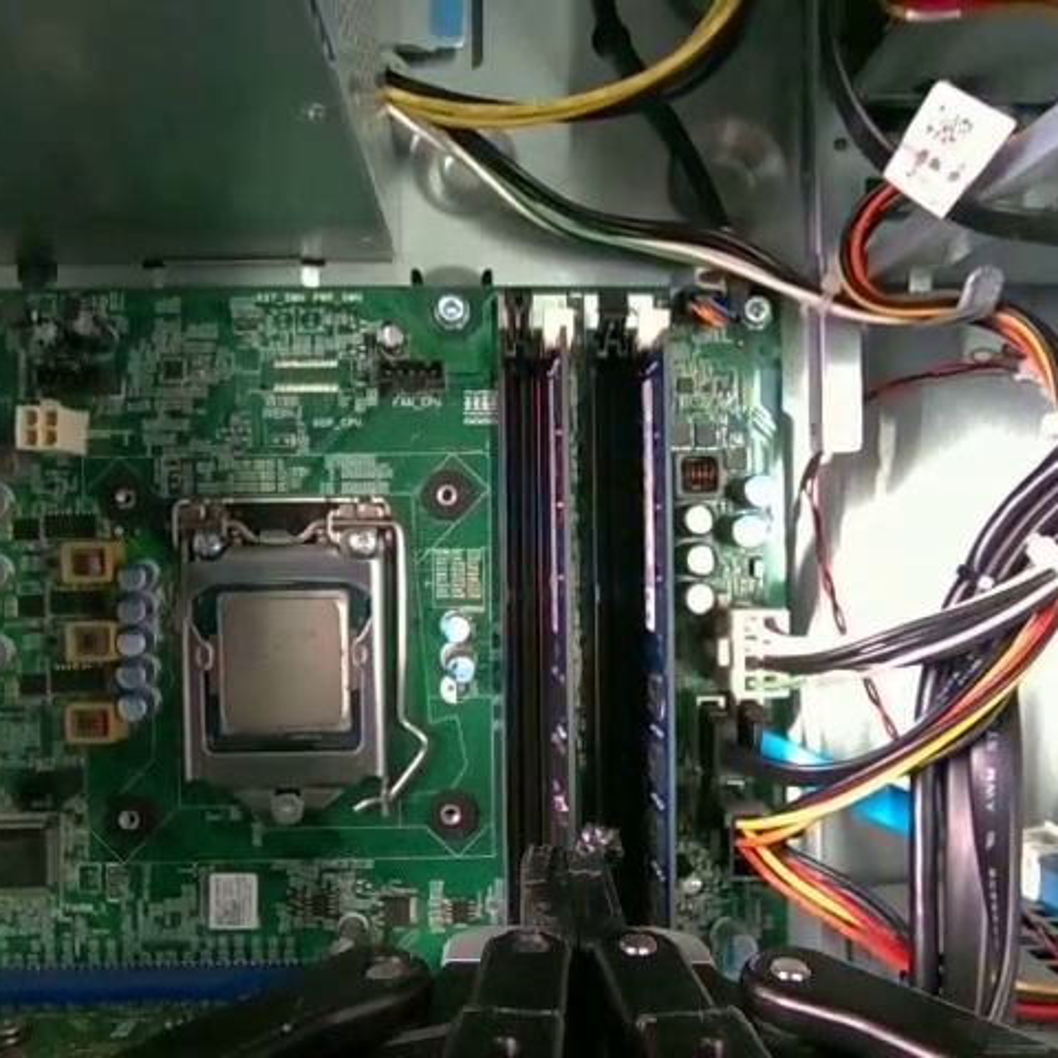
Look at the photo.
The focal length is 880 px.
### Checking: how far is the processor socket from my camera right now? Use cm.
19.9cm

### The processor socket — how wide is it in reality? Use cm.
3.0cm

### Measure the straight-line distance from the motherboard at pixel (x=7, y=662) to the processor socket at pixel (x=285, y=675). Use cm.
6.6cm

